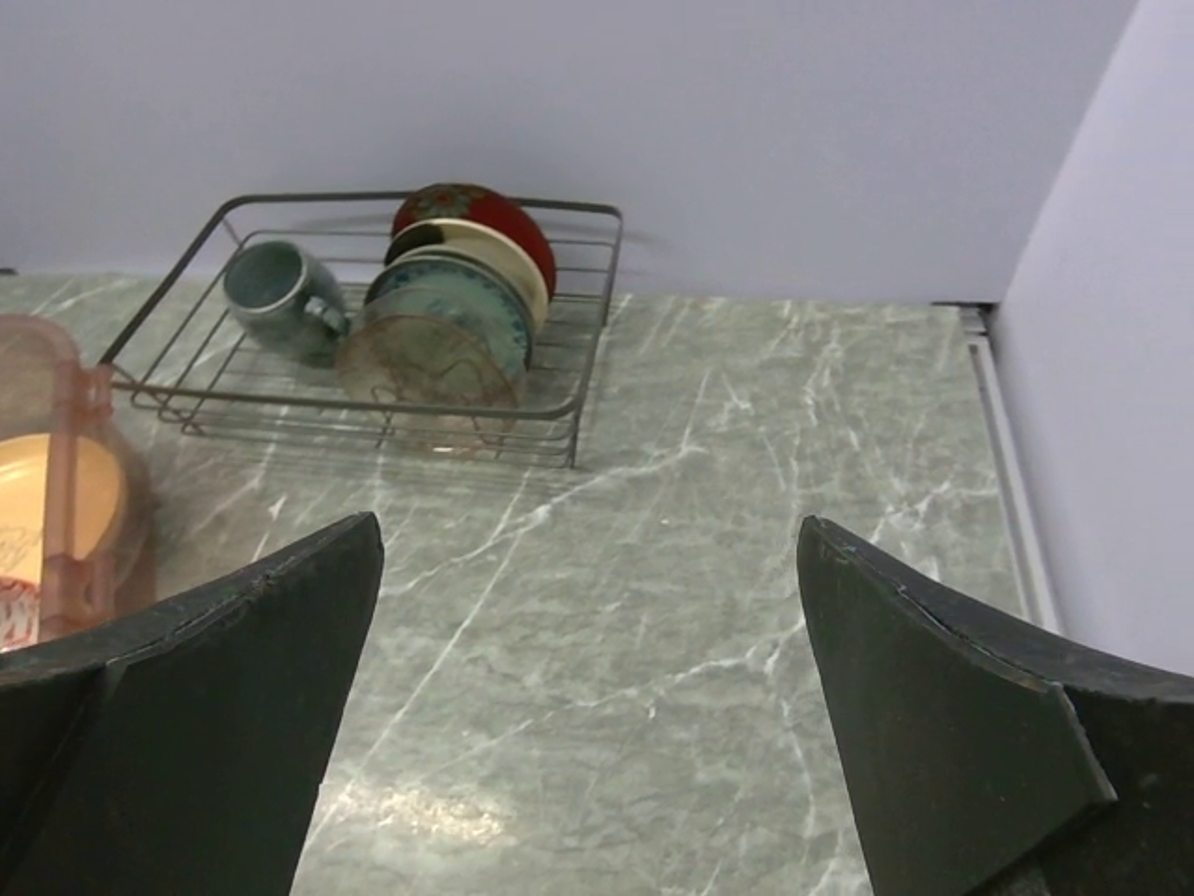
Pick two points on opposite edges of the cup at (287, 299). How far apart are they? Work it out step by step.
Real size ≈ 9.7 cm
Edge pixels: (266, 348), (307, 254)
Size in the image = √((307 - 266)² + (348 - 254)²) = 103 px
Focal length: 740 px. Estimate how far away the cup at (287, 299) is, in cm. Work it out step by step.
Depth = focal length × real size / size in the image = 740 × 9.7 / 103 = 69.7 cm
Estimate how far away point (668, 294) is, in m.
0.760
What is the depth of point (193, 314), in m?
0.780
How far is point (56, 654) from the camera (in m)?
0.079
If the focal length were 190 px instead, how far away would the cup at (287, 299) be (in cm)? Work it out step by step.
Depth = focal length × real size / size in the image = 190 × 9.7 / 103 = 17.9 cm
